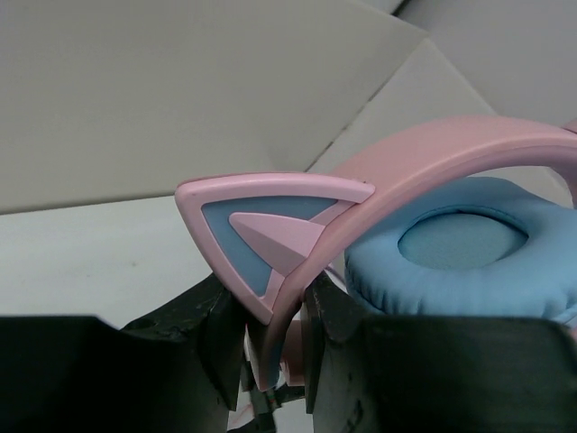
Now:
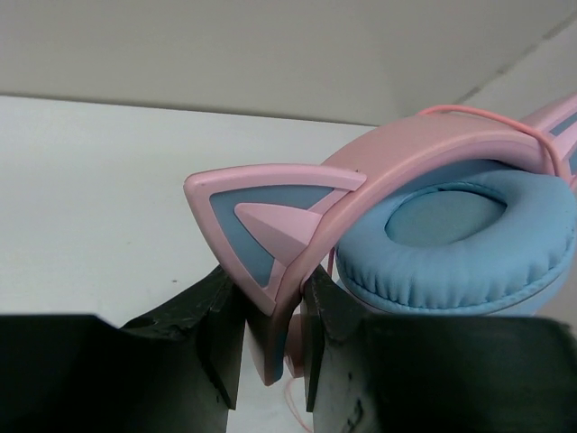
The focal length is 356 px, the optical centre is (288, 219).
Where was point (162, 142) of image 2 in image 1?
[33, 246]
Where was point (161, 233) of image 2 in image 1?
hidden
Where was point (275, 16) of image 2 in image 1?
[128, 119]
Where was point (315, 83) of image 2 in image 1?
[183, 163]
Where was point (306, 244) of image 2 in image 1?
moved
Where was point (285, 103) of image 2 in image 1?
[159, 183]
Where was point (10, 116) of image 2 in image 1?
out of view
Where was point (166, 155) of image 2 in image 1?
[39, 258]
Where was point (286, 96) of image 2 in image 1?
[158, 177]
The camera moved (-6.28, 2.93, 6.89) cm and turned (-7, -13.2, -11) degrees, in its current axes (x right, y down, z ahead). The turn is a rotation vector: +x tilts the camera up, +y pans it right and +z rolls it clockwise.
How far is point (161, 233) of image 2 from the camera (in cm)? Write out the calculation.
Same point in image 1: hidden, so can't triangulate
Depth ≈ 54.4 cm
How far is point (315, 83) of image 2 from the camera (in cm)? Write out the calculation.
Same point in image 1: (183, 163)
Lens distortion: small
With the camera's turn undone = (183, 163) rotated by (7, 13.2, 11) degrees = (282, 109)
Disparity in x = 282 − 315 = -33 px
Pixels from centre = 282 − 288 = -6 px
Depth = (focal length × move right − pixels from centre × move ahead) ÷ disparity = (356 × (-6.28) − (-6) × 6.89) ÷ (-33) = (-2235.68 − (-41.34)) ÷ (-33) = -2194.34 ÷ (-33) = 66.5 cm
